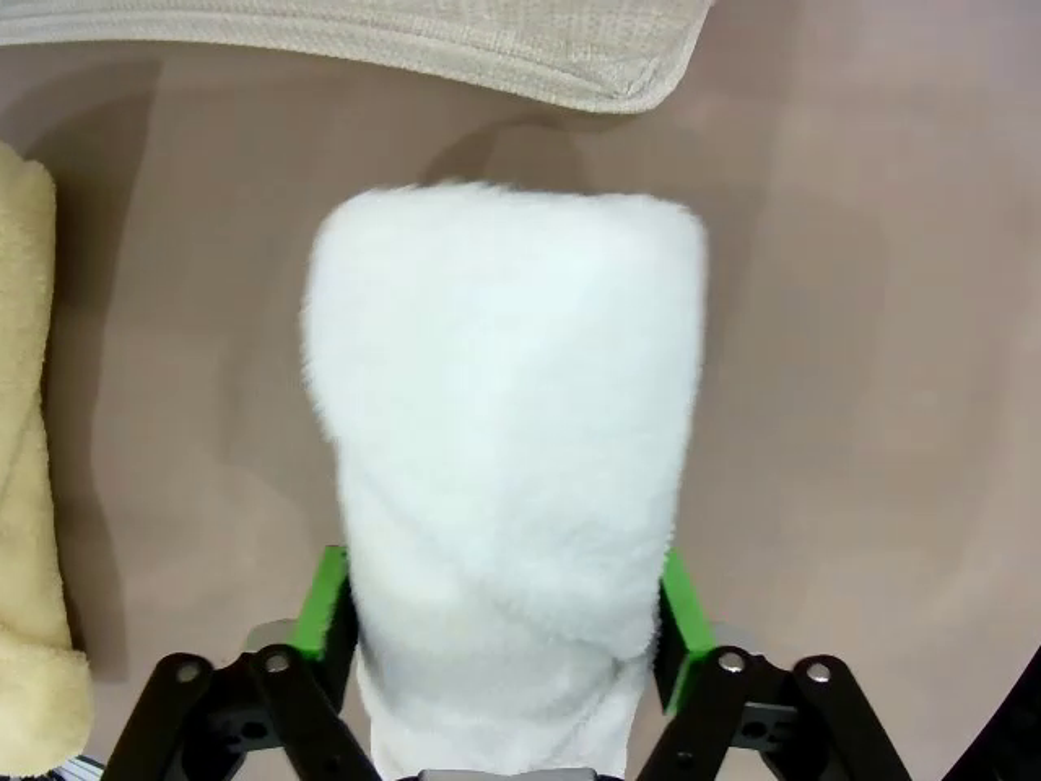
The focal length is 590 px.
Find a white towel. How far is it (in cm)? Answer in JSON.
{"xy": [505, 340], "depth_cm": 8.3}
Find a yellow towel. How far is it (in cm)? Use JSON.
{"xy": [44, 679], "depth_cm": 13.6}
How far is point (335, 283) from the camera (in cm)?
9.1
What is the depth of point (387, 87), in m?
0.132
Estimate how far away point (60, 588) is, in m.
0.160
